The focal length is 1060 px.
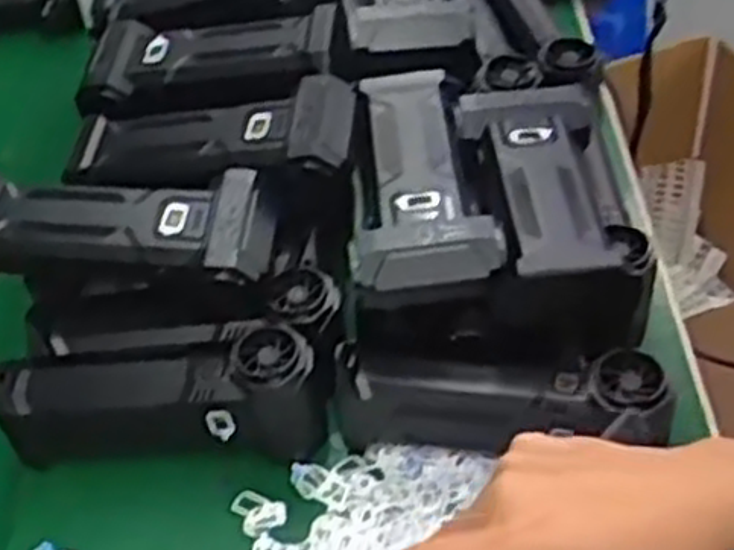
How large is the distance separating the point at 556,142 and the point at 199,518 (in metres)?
0.262

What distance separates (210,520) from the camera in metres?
0.518

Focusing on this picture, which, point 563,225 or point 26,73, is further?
point 26,73

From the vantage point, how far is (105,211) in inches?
20.68

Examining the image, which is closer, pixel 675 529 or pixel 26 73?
pixel 675 529

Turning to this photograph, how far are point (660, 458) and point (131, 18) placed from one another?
43.7cm

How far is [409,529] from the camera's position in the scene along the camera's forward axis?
505 millimetres

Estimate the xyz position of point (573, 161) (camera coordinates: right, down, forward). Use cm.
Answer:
(10.5, -5.8, 54.0)

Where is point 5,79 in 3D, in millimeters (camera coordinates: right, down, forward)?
(-299, -161, 870)

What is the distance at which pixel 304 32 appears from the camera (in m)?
0.602

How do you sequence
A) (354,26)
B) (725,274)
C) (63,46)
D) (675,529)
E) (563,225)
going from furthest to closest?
(725,274) > (63,46) > (354,26) > (563,225) > (675,529)

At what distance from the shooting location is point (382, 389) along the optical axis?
0.495 metres

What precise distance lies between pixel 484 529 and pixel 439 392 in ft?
0.428

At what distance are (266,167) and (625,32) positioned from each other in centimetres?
139.0

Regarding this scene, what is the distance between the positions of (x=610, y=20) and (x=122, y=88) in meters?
1.308

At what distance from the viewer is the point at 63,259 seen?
51.9cm

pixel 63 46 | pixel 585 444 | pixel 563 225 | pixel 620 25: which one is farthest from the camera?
pixel 620 25

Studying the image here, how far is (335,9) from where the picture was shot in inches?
24.41

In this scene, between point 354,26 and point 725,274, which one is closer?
point 354,26

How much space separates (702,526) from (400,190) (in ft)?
0.719

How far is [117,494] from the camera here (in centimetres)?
52.9

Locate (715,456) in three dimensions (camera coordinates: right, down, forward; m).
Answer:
(0.130, 0.068, 0.397)

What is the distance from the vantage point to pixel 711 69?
1210 mm
